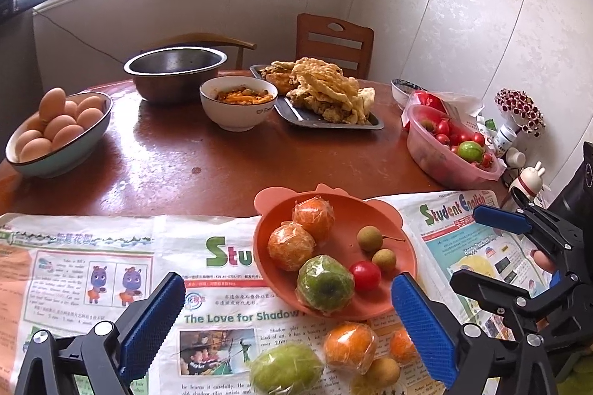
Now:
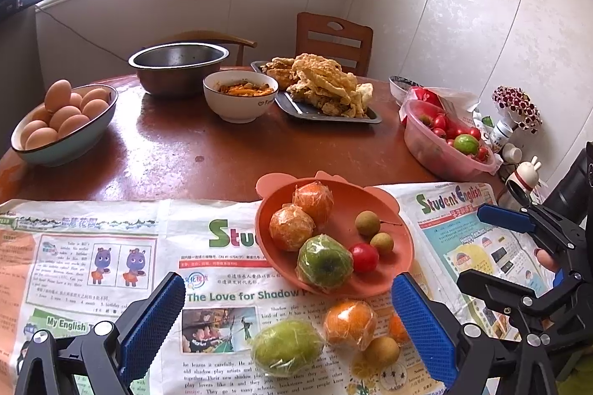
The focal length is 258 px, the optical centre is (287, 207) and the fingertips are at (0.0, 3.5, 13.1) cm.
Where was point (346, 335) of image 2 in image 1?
[346, 360]
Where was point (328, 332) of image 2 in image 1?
[327, 355]
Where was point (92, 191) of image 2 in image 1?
[87, 205]
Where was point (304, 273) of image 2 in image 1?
[304, 296]
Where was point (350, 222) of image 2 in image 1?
[351, 238]
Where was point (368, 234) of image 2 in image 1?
[370, 250]
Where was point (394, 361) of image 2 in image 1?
[394, 381]
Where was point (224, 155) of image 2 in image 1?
[221, 167]
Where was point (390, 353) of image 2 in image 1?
[390, 375]
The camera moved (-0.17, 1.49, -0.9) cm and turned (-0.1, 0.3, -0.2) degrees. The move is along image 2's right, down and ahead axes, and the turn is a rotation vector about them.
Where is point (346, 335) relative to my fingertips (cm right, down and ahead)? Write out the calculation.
In image 1: (346, 360)
Lens distortion: too large to triangulate
Depth by eye ~ 15.7 cm
Right of the camera ~ 4.1 cm
Down from the camera ~ 8.8 cm
Offset = (right, down, depth) - fingertips = (4.1, 8.8, 15.7) - (0.0, 3.5, 13.1) = (4.1, 5.3, 2.6) cm
Between the fingers? no
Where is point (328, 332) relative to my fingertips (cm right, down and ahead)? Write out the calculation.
In image 1: (327, 355)
Lens distortion: too large to triangulate
Depth by eye ~ 16.7 cm
Right of the camera ~ 2.9 cm
Down from the camera ~ 9.0 cm
Offset = (right, down, depth) - fingertips = (2.9, 9.0, 16.7) - (0.0, 3.5, 13.1) = (2.9, 5.5, 3.6) cm
Between the fingers? no
